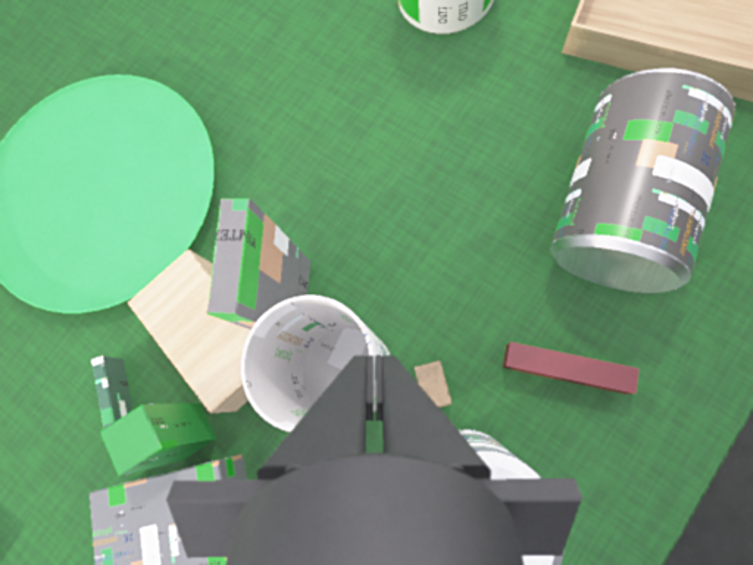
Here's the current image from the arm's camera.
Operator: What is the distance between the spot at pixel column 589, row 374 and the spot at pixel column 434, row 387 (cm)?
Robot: 9.6 centimetres
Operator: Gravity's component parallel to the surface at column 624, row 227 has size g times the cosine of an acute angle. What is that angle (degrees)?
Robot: 75 deg
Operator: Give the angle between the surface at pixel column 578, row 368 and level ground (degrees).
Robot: 0 deg
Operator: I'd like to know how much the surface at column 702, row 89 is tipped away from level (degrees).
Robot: 13 deg
